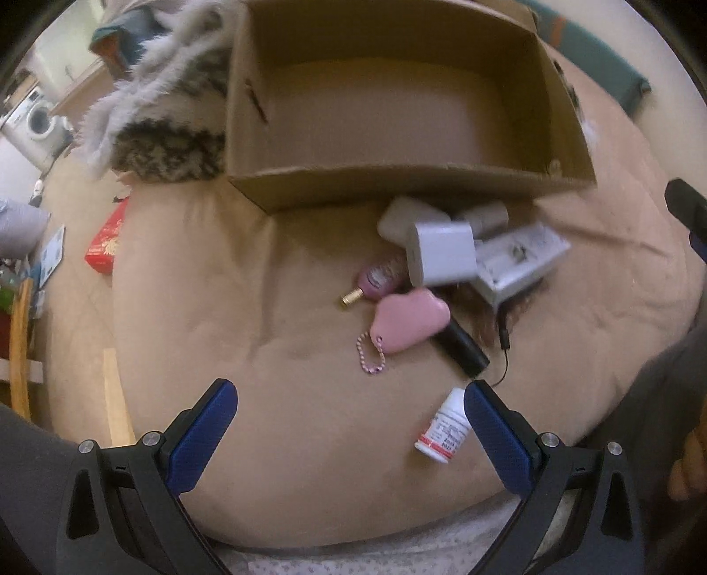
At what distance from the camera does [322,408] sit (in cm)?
17.3

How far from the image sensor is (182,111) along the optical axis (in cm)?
17.1

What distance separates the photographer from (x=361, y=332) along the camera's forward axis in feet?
0.62

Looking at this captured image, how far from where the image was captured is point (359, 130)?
8.56 inches

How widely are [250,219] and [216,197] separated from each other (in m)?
0.05

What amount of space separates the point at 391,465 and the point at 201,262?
21.3 cm

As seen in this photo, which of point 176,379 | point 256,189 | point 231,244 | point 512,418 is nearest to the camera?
point 512,418

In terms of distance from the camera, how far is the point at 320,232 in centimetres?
20.9

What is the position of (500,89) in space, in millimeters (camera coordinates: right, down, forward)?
(180, -255, 216)

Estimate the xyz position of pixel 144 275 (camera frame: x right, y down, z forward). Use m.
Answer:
(-0.190, -0.023, 0.196)

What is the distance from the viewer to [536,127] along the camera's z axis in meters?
0.19

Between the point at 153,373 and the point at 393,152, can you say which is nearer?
the point at 153,373

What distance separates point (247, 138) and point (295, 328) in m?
0.14

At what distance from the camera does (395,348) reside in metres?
0.18

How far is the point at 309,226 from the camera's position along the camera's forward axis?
210mm

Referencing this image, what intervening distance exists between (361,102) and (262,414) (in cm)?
28.4

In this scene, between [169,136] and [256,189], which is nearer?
[256,189]

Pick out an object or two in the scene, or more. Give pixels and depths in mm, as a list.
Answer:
- pill bottle (444, 426): 161 mm
- cardboard box (397, 186): 175 mm
